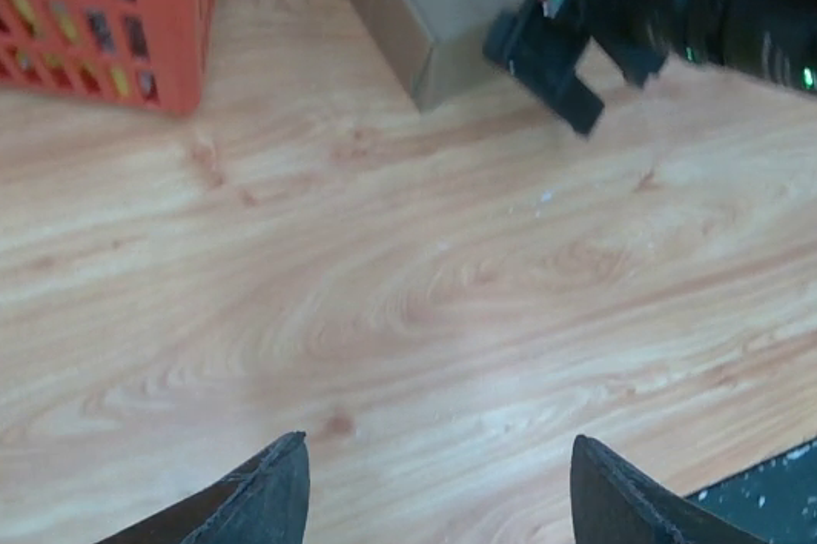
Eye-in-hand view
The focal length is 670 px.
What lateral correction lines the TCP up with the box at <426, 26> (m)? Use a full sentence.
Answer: The side offset from the fingertips to the box at <426, 26> works out to 0.010 meters left.
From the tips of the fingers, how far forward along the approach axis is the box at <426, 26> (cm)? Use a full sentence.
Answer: Looking down the gripper's axis, the fingertips are behind the box at <426, 26> by 29.5 centimeters.
